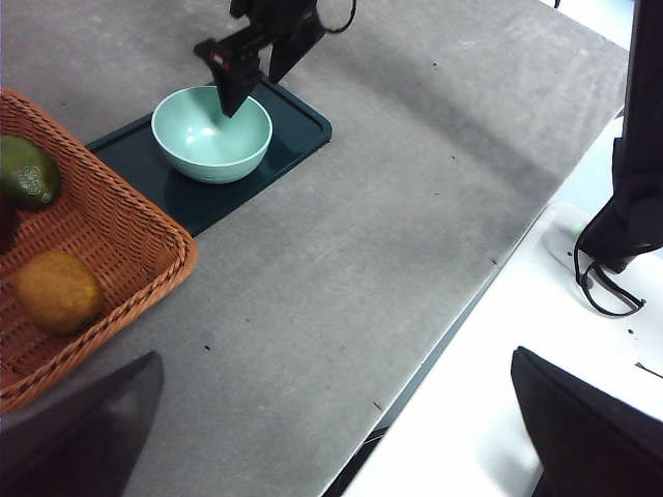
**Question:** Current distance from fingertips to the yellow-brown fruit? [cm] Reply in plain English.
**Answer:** Around 32.2 cm to the yellow-brown fruit.

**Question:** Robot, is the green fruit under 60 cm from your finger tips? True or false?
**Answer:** True

